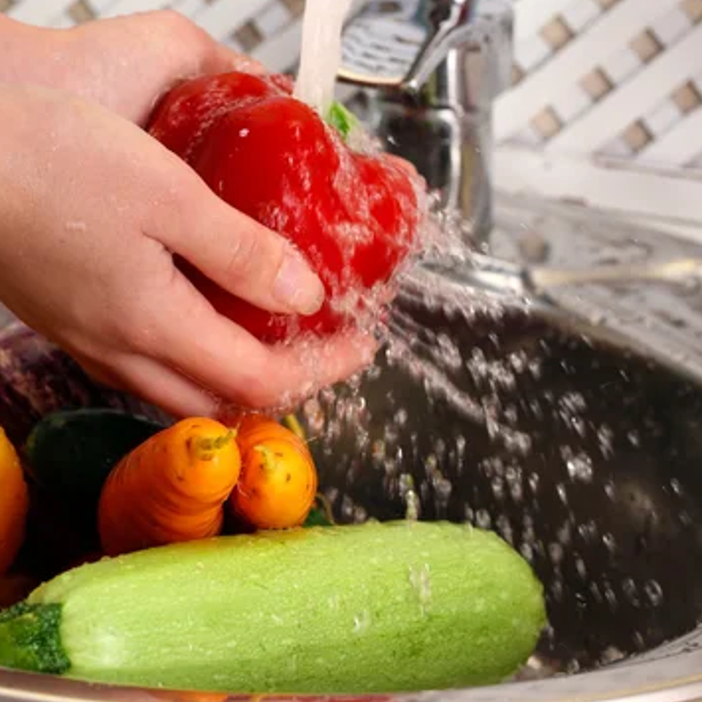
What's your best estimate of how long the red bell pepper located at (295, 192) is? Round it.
10cm

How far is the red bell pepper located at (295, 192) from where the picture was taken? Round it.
84cm

